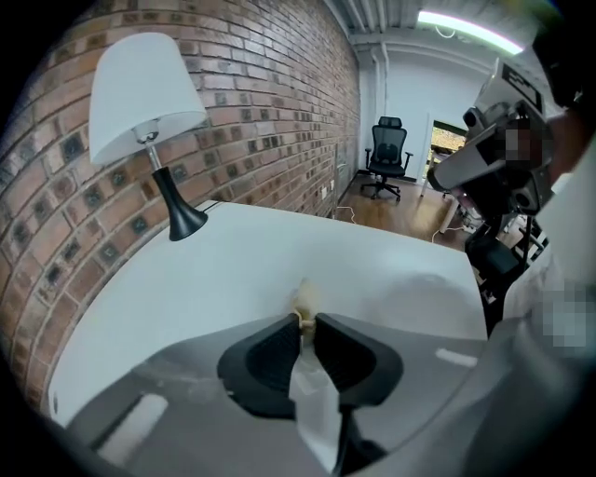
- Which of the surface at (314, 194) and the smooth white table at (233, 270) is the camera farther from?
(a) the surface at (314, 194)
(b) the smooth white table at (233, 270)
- (a)
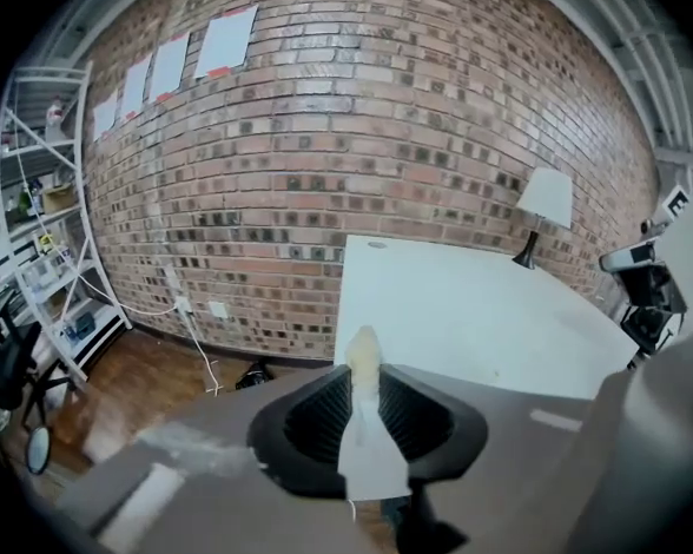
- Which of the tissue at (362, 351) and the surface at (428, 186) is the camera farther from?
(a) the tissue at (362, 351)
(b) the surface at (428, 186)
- (b)
